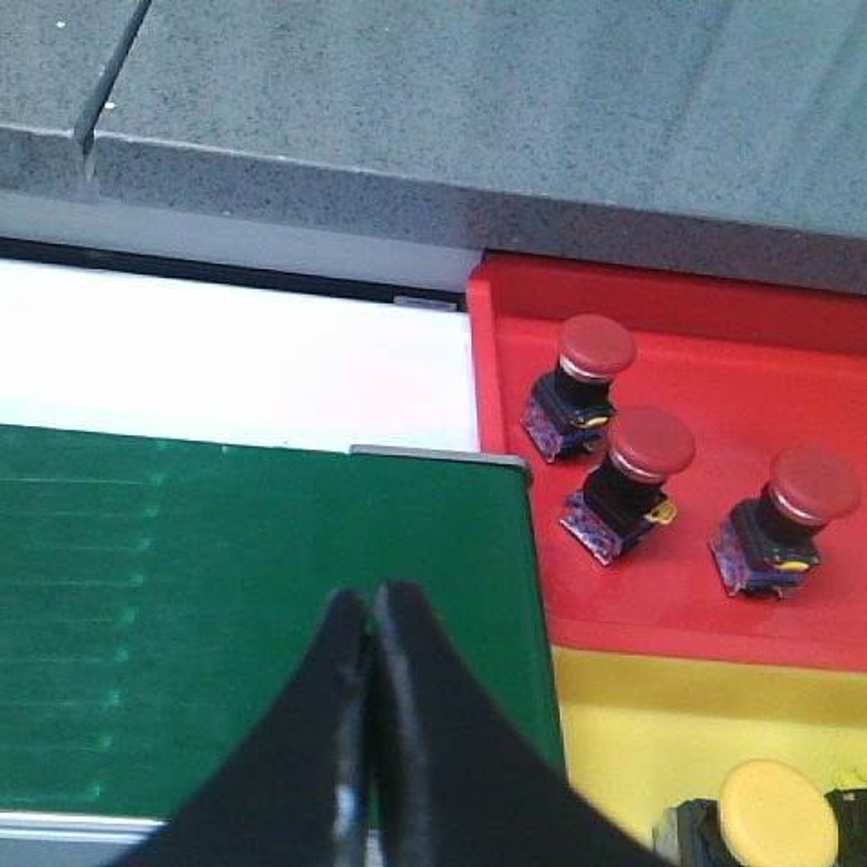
For the fingertips to meet the yellow button at pixel 777,822, what sideways, vertical and forward/back shift is required? In centimetres, please. Number only. Use signs: + is right and down and forward.
[12.5, 14.9, 12.3]
Aligning with the yellow tray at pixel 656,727. Lateral correction? Vertical correction? In centimetres, please. Number only. Positive means right and down.
[11.7, 18.7]
Along the direction of approach, how far does the yellow tray lie ahead of the tips? In centimetres, please. Number only.
21.2
